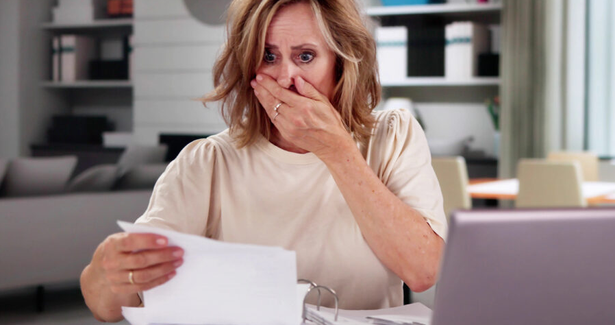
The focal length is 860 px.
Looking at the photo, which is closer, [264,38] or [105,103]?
[264,38]

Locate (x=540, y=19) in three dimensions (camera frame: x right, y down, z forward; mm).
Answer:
(1508, -926, 5568)

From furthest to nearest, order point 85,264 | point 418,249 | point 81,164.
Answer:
point 81,164 > point 85,264 > point 418,249

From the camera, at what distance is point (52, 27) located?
725 centimetres

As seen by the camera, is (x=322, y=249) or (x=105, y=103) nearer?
(x=322, y=249)

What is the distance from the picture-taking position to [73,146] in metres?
7.01

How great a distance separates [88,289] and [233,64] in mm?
468

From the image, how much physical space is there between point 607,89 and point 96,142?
4.04 meters

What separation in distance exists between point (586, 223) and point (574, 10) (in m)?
5.13

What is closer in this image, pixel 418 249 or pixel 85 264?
pixel 418 249

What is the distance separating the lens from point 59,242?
4327 mm

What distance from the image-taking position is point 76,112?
7666 millimetres

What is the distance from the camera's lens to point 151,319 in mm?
1069

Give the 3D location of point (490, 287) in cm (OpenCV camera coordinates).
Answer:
(17, 11, 78)

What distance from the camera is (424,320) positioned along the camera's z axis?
119cm

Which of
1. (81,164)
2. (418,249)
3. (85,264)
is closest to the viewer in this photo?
(418,249)

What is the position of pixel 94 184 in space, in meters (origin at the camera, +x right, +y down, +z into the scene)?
(-1.14, 0.12, 4.60)

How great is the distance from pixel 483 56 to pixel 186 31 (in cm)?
219

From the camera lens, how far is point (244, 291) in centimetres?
100

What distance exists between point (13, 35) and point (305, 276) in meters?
6.41

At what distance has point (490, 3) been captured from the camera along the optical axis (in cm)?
564

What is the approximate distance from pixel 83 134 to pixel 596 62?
405cm

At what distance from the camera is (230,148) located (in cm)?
151
